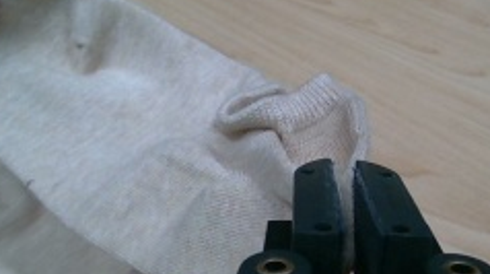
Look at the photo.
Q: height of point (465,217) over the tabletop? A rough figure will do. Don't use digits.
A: zero centimetres
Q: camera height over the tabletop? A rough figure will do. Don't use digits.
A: sixteen centimetres
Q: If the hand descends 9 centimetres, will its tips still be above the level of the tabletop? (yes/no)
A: no
